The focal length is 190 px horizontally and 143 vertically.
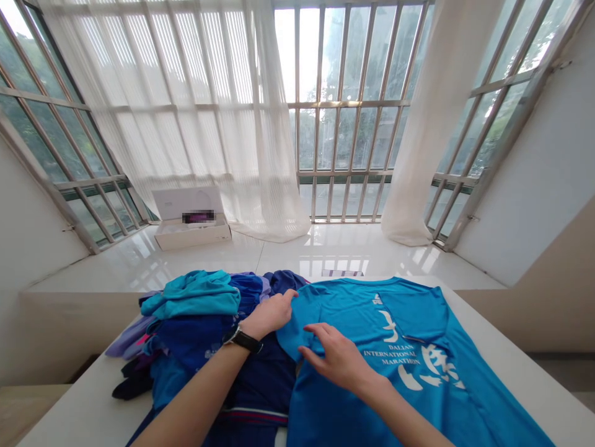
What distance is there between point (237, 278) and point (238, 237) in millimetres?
851

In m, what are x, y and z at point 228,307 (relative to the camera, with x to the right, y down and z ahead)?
(-0.145, 0.230, 0.397)

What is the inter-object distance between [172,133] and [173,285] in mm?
1005

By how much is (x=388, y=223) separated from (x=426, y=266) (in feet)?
1.335

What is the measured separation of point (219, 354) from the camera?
0.304 metres

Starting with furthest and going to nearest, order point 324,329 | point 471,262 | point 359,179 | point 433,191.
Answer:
point 359,179, point 433,191, point 471,262, point 324,329

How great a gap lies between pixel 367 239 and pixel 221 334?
3.888ft

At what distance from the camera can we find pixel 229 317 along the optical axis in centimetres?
39.3

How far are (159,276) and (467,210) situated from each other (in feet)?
6.980

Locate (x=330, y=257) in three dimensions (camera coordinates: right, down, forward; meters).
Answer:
(0.255, 0.348, 1.506)

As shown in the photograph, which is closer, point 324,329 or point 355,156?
point 324,329

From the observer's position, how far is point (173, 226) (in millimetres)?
1070

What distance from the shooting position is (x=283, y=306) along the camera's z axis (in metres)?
0.396

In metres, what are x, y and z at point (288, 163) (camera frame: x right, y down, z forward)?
(-0.048, -0.418, 1.015)

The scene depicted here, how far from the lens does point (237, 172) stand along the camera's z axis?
3.470ft

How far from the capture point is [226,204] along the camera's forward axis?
1.208m

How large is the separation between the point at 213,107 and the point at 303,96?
0.433 metres

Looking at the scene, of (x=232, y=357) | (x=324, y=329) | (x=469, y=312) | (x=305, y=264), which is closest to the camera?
(x=232, y=357)

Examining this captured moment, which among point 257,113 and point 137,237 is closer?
point 257,113

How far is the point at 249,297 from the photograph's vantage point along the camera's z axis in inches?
17.99

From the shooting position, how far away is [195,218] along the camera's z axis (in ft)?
3.397

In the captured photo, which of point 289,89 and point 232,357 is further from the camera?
point 289,89

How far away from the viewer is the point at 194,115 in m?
0.918
